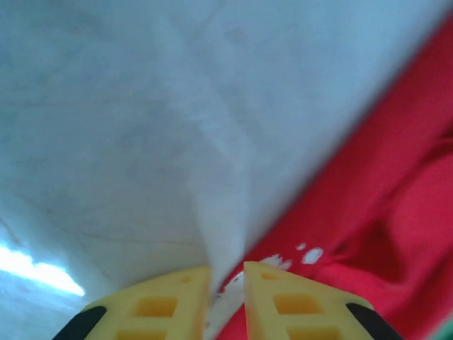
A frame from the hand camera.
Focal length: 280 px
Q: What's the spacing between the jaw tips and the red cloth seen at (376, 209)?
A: 6.3 centimeters
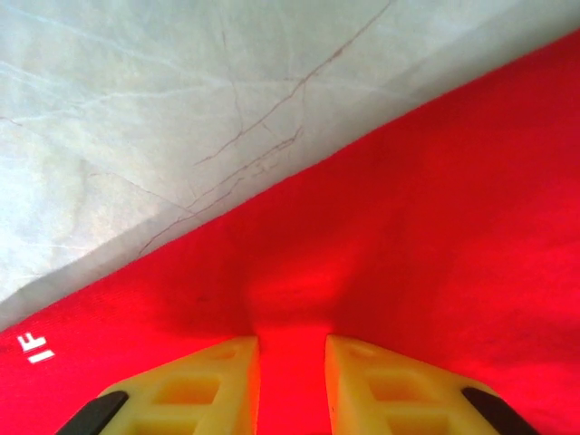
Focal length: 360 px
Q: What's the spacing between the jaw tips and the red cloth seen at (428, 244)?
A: 4.5 centimeters
